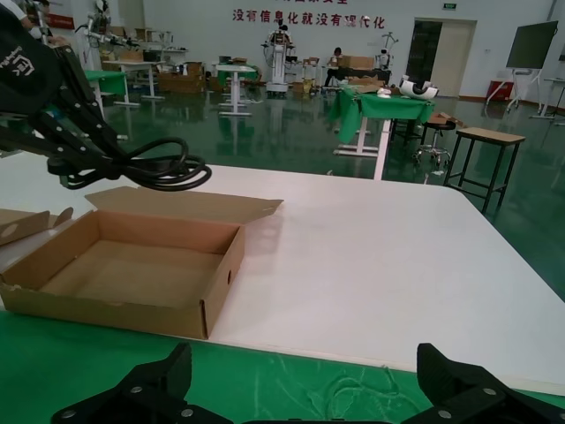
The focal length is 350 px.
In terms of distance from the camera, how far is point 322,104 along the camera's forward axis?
6.480 metres

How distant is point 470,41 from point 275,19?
12.341ft

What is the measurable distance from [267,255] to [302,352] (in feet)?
0.695

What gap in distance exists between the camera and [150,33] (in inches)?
258.82

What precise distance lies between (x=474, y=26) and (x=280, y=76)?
376.6 cm

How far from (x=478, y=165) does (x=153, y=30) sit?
6159mm

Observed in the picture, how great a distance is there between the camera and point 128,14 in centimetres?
632.0

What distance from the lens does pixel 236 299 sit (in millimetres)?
475

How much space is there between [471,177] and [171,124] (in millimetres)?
3707

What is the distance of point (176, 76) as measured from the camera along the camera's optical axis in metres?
6.321

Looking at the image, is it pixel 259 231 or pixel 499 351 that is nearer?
pixel 499 351

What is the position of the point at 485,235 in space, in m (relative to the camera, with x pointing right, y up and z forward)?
(0.394, -0.042, 0.674)

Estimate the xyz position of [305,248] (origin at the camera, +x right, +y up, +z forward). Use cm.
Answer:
(3.6, -6.0, 60.4)

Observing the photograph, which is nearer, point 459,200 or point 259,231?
point 259,231

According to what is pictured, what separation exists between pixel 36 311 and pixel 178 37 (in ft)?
24.696

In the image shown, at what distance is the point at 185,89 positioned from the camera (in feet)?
21.677

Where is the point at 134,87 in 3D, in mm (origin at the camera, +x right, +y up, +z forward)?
(-2710, 2301, 6215)

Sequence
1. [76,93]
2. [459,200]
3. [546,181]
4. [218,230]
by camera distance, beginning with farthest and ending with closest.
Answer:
[546,181] → [459,200] → [218,230] → [76,93]

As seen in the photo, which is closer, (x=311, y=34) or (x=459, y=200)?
(x=459, y=200)

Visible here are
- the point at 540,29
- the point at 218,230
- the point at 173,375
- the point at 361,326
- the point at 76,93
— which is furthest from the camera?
the point at 540,29

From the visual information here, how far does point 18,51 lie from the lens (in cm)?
27.7

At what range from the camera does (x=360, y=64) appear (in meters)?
6.021

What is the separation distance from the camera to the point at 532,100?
633.9cm
